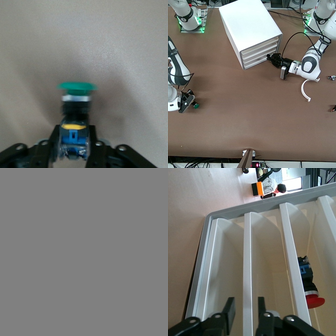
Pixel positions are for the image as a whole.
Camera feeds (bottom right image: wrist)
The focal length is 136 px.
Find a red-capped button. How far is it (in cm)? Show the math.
Pixel: (309, 288)
Opposite edges: (304, 256), (317, 307)
Span in pixels = √((317 - 304)² + (307 - 256)²) = 53 px
Actual span ≈ 7.9 cm
Depth = focal length × actual span / span in pixels = 136 × 7.9 / 53 = 20.3 cm
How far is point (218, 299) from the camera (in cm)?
22.3
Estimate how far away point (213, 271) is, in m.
0.226
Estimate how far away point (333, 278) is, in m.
0.205
